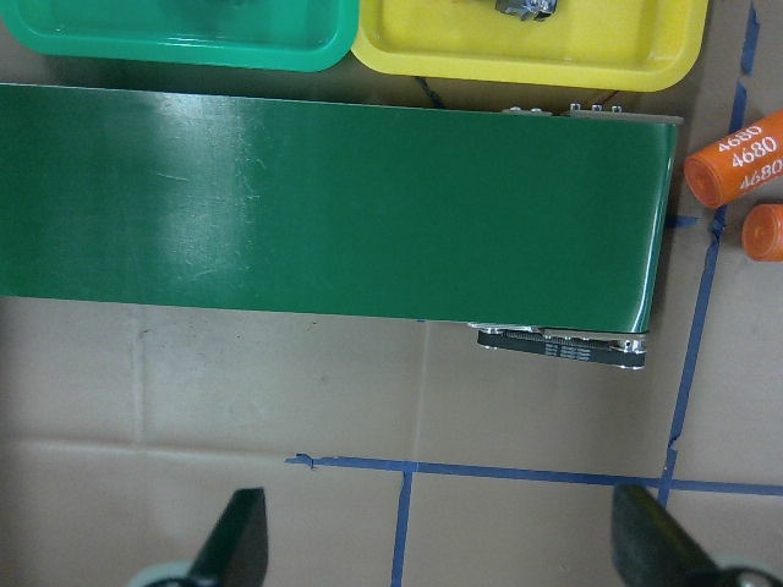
How far do I shift left or right to line up with the orange cylinder at (738, 164)?

Looks like 24.5 centimetres right.

According to the camera on the gripper, do we move up or down to point at the orange cylinder at (738, 164)?

The answer is up.

How far ahead of the fingertips, in the direction they point, is the orange cylinder at (738, 164)?

27.5 centimetres more.

